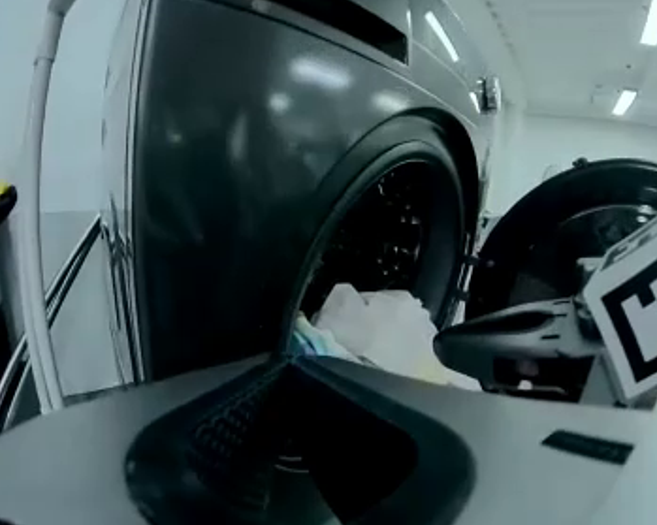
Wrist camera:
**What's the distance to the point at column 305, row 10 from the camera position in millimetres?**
I'd estimate 132 mm.

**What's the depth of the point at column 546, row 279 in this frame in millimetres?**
Its depth is about 423 mm.

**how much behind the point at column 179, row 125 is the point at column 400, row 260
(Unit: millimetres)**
378 mm.

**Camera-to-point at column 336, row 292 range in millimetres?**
Roughly 464 mm from the viewpoint.

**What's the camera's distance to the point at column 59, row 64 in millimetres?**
It's roughly 409 mm from the lens.

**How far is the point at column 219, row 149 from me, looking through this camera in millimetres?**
Looks like 124 mm.

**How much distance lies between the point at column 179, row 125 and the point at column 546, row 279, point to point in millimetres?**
That's roughly 536 mm.

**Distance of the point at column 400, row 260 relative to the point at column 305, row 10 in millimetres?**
Close to 406 mm.

